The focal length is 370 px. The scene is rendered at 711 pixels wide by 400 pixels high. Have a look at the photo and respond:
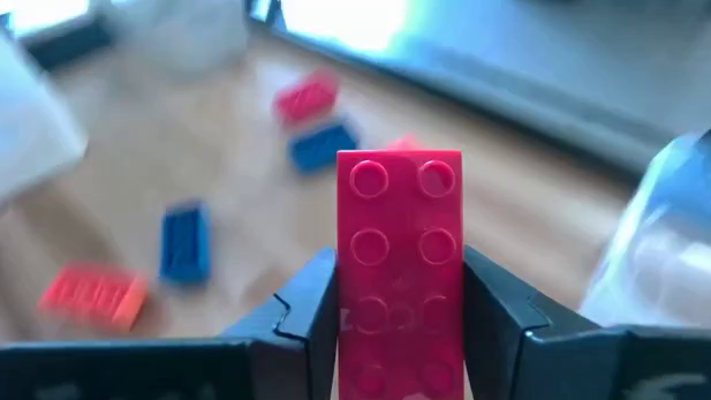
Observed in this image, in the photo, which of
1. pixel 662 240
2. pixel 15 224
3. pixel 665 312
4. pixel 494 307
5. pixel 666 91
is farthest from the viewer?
pixel 666 91

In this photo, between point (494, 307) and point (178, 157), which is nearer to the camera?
point (494, 307)

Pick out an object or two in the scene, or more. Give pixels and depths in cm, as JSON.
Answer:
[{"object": "red brick", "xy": [399, 262], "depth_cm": 8.8}]

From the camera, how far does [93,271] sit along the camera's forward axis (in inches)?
12.14

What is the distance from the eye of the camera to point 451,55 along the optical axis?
476 mm

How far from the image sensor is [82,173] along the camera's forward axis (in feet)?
1.263

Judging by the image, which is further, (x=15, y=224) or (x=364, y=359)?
(x=15, y=224)

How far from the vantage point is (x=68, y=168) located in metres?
0.387

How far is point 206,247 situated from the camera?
11.75 inches

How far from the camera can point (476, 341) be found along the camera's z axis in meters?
0.079

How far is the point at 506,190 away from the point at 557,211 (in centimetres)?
4.4

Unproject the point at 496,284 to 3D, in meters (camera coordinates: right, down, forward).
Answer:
(0.030, 0.018, 0.079)

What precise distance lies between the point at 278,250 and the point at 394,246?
23.3 centimetres

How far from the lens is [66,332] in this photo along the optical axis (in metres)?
0.276

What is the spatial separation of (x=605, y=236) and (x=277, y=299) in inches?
12.09

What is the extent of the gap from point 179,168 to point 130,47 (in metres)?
0.254

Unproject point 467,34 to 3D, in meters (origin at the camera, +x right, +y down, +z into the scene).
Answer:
(0.157, -0.233, 0.520)

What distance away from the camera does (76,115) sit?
17.81 inches
